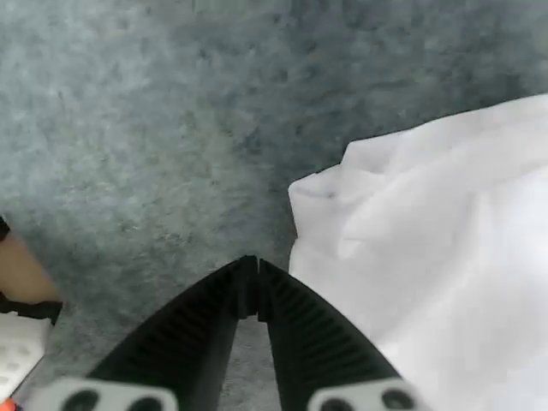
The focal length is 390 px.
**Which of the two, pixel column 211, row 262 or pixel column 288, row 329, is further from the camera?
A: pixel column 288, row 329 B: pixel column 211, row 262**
B

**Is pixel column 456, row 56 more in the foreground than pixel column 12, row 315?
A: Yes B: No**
A

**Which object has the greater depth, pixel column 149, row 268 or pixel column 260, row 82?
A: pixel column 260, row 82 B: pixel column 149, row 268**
B

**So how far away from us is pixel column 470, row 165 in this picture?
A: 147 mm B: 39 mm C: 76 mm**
A

